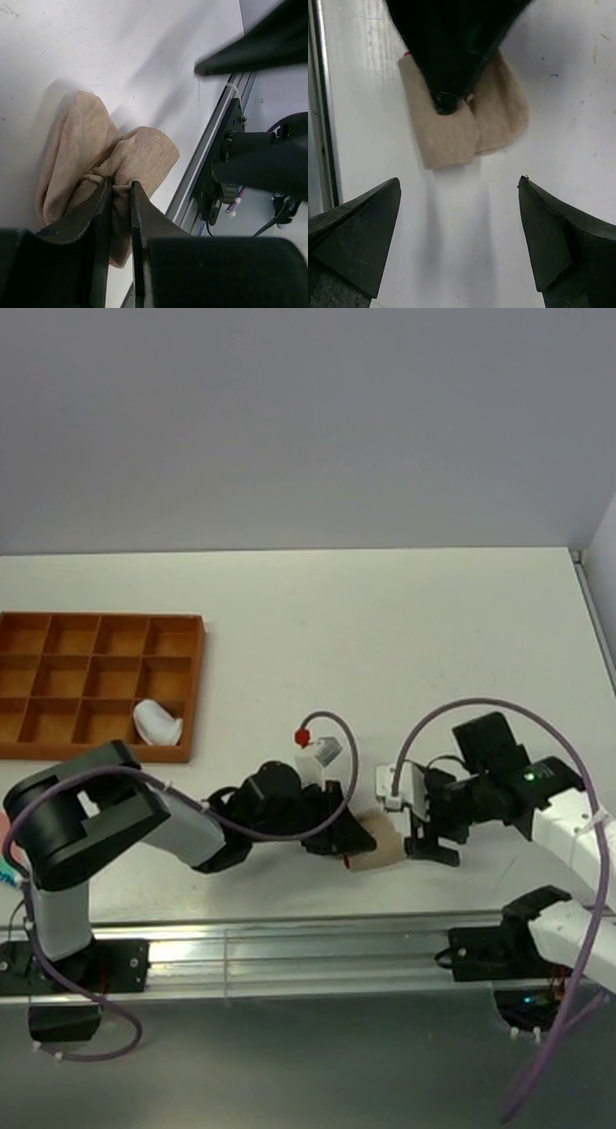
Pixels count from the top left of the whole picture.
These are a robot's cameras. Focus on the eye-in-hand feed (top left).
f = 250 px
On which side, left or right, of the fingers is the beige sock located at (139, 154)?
right
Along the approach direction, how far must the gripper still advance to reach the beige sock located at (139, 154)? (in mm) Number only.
12
